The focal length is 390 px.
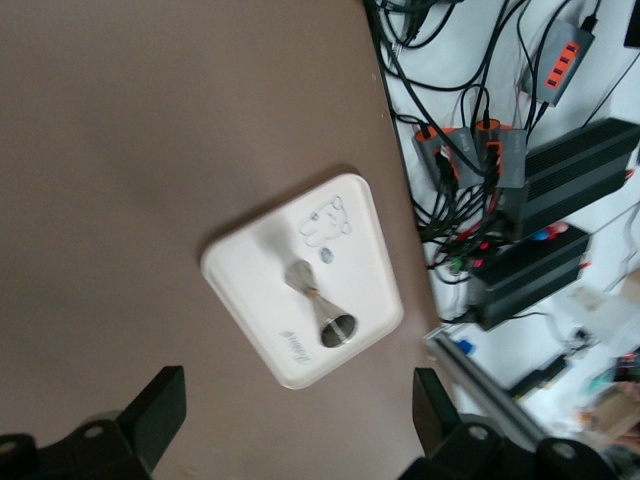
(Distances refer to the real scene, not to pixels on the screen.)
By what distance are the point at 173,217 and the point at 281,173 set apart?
0.406 feet

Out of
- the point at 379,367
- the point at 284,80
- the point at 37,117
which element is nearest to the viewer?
the point at 37,117

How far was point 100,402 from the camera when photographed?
0.47m

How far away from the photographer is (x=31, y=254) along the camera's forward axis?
1.176ft

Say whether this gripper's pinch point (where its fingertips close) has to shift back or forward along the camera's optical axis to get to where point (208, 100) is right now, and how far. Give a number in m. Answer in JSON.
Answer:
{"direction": "forward", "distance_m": 0.197}

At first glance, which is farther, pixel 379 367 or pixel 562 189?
pixel 379 367

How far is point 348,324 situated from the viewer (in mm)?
431

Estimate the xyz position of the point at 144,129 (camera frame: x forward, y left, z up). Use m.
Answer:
(0.350, 0.162, 0.104)

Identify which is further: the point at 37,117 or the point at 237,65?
the point at 237,65

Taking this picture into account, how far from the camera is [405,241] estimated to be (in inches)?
22.42

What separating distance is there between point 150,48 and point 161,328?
0.989 feet

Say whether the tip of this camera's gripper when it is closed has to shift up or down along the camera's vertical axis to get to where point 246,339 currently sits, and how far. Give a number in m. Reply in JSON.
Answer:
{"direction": "down", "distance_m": 0.067}

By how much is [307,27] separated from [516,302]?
22.85 inches

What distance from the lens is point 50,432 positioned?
46.1 cm

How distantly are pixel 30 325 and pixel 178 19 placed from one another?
0.33 metres

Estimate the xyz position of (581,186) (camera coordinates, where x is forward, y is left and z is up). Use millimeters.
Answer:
(604, -406, 91)

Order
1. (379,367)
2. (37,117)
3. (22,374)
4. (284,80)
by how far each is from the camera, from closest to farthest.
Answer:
(37,117) → (284,80) → (22,374) → (379,367)

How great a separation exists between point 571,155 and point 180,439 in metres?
0.71

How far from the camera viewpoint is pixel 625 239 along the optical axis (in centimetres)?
89.1

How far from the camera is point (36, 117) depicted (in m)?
0.31

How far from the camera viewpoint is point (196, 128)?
369mm

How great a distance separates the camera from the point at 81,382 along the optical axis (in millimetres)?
447

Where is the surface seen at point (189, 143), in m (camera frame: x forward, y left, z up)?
(0.373, 0.129, 0.097)

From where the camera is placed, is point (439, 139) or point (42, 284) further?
point (439, 139)

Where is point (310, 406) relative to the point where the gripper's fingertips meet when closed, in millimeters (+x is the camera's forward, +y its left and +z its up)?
(500, 12, -217)

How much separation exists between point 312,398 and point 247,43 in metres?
0.54

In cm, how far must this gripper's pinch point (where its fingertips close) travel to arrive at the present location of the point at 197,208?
29.0
